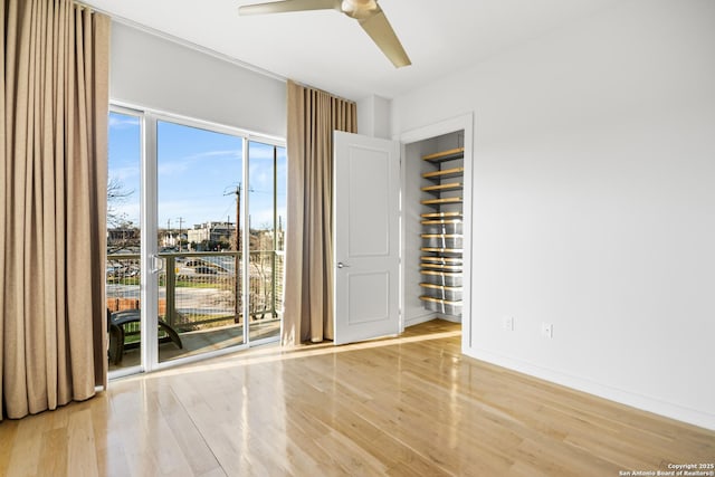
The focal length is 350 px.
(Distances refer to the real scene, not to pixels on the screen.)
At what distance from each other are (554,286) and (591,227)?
1.72ft

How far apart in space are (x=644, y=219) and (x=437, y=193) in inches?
99.5

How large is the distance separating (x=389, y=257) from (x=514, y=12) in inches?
97.2

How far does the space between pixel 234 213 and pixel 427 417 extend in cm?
244

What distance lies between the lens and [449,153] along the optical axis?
419 cm

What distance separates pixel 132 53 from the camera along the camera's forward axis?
2.69 meters

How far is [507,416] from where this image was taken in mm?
2221

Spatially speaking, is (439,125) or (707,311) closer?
(707,311)

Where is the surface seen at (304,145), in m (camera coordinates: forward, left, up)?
(3.68, 0.56, 0.97)

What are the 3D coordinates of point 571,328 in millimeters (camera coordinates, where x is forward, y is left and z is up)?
(2662, -1620, -685)

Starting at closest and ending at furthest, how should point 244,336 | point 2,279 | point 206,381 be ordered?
point 2,279 < point 206,381 < point 244,336

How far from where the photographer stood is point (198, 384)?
8.66 feet

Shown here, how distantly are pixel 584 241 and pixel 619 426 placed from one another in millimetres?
1208

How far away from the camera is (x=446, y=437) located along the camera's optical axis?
1.98m

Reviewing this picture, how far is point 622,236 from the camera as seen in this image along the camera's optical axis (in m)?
2.41

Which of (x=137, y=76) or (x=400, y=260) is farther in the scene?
(x=400, y=260)

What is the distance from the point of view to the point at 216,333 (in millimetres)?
3398

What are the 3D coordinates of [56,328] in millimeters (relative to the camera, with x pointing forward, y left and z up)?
(2268, 1942, -584)

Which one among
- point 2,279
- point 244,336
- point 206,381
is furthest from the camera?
point 244,336

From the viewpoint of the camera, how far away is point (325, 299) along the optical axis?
388 centimetres

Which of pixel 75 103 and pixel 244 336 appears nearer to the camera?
pixel 75 103

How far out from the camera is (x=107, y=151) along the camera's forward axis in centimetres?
249

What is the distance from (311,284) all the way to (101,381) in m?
1.90
